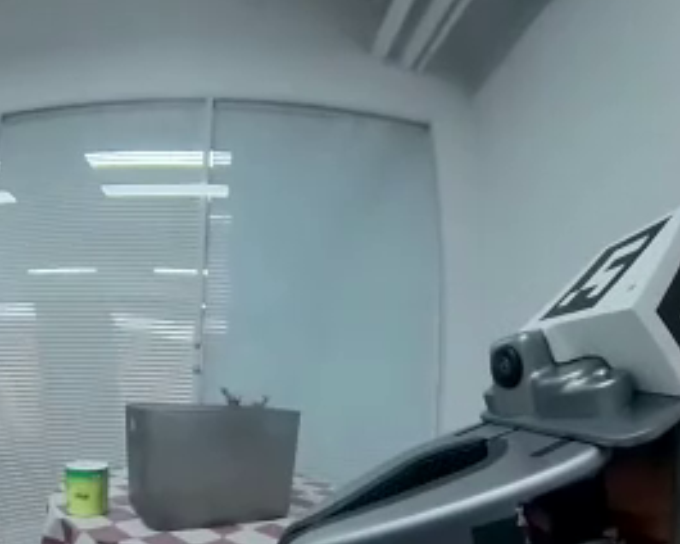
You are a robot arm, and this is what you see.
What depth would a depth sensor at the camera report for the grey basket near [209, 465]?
64cm
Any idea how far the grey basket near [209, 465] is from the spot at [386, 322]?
123cm
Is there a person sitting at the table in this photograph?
No, nobody is sitting at the table.
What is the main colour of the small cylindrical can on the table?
Yellow-green
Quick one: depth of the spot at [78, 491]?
55cm
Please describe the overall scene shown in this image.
The image shows an indoor room with pale walls and a large glass partition that has blinds and reflects ceiling lights. A table with a checkered cloth holds a container and a small can. Part of a robotic gripper bearing a black-and-white marker occupies the lower right.
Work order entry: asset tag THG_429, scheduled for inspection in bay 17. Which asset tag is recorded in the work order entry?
The asset tag recorded in the work order entry is THG_429.
